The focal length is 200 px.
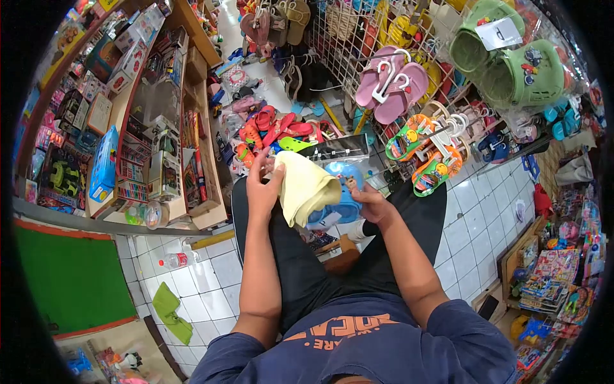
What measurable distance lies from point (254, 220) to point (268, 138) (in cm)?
67.2

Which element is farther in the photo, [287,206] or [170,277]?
[170,277]

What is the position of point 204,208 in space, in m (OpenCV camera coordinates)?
(-0.531, 0.094, 0.840)

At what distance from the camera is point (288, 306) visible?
15.72 inches

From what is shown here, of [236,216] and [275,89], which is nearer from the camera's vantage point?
[236,216]

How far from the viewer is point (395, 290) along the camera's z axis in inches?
15.52

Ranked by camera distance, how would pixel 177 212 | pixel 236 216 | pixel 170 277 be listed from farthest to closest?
pixel 170 277 > pixel 177 212 > pixel 236 216

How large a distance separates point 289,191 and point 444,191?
1.486ft

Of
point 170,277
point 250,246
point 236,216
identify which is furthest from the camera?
point 170,277

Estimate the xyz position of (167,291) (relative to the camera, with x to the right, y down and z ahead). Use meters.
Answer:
(-0.984, 0.687, 0.900)

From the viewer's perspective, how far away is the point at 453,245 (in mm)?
972

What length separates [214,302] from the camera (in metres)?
0.977

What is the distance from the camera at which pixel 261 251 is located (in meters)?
0.391

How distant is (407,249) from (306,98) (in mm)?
893

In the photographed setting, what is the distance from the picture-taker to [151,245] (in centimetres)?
103.5

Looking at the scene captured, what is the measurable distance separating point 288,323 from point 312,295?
94mm

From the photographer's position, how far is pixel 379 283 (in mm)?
420

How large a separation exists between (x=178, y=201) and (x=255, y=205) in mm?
382

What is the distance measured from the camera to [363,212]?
16.94 inches

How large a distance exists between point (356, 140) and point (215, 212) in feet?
2.532

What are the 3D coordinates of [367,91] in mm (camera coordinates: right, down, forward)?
(148, -269, 482)

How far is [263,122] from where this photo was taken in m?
0.999
